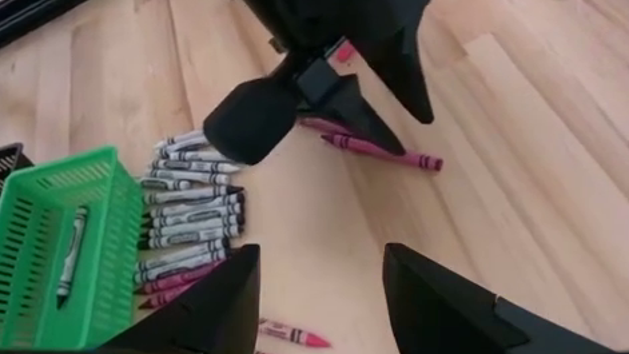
Sweeping your eyes right to left across the picture, which one do you see second, the grey crayon at column 218, row 179 or the maroon crayon at column 349, row 146?
the grey crayon
In the camera view, does sliding the maroon crayon at column 349, row 146 toward the grey crayon at column 218, row 179 mean moving it right or left?
left
